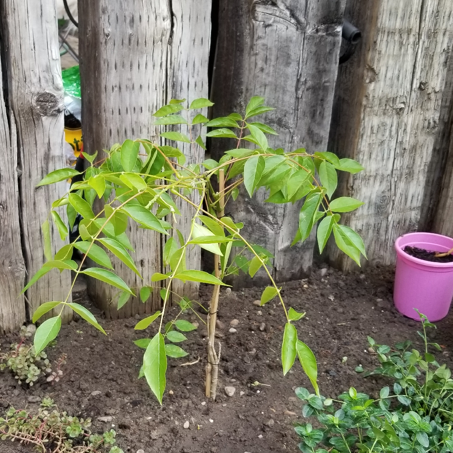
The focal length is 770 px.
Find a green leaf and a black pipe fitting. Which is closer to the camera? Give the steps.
Green leaf: at (156, 365), depth ≈ 117.5 cm
Black pipe fitting: at (350, 39), depth ≈ 194.9 cm
Depths: 117.5 < 194.9
Closer: green leaf
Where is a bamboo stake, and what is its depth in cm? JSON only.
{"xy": [214, 311], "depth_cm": 162.1}
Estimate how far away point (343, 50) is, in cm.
199.3
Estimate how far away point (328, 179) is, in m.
1.48
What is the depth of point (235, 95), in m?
1.90
